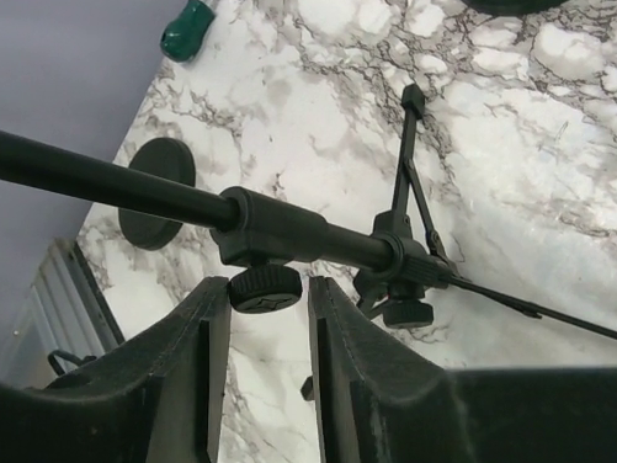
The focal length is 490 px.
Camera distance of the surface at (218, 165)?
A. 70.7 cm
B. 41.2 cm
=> B.
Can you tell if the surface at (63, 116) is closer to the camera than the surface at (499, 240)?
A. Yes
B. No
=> B.
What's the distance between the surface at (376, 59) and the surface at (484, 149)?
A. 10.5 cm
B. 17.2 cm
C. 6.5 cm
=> A.
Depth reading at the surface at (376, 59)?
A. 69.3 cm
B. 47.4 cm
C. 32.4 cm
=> C.
